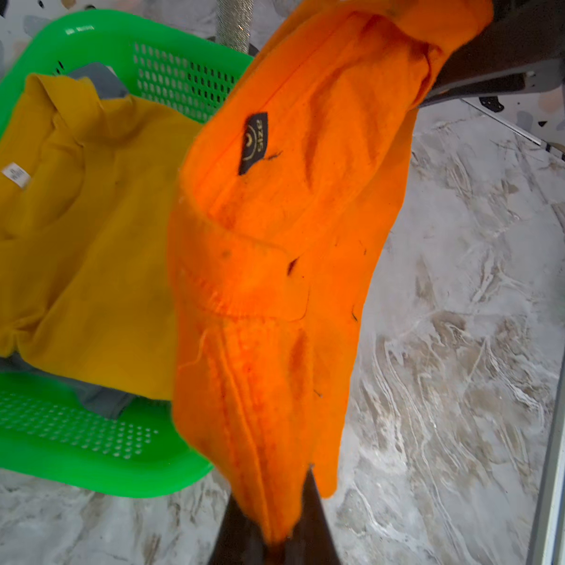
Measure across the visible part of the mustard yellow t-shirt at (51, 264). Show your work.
Real span ≈ 22.3 cm
Edges: (41, 368), (71, 78)
Span in pixels = √((71 − 41)² + (368 − 78)²) = 292 px
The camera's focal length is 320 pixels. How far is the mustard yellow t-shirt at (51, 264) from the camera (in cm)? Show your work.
Depth = focal length × real span / span in pixels = 320 × 22.3 / 292 = 24.4 cm
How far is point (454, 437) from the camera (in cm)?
33.9
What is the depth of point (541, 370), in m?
0.383
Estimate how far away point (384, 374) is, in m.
0.346
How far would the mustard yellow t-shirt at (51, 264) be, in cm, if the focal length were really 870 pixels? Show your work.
Depth = focal length × real span / span in pixels = 870 × 22.3 / 292 = 66.4 cm
